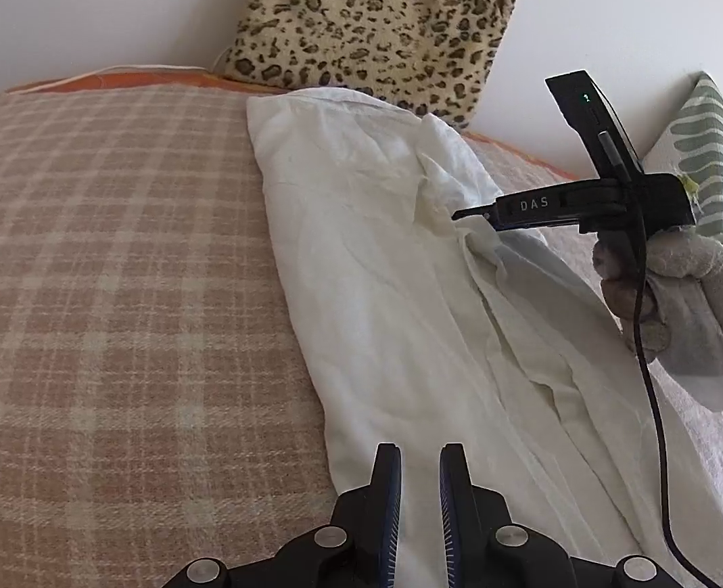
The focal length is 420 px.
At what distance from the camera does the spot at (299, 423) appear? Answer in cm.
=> 17.0 cm.
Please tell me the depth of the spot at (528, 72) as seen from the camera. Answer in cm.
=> 62.6 cm.
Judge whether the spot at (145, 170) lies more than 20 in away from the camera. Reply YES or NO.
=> NO.
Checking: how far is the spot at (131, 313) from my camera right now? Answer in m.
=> 0.187 m.
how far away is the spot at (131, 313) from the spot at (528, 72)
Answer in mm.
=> 723 mm.
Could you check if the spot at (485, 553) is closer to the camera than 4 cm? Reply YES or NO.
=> NO.
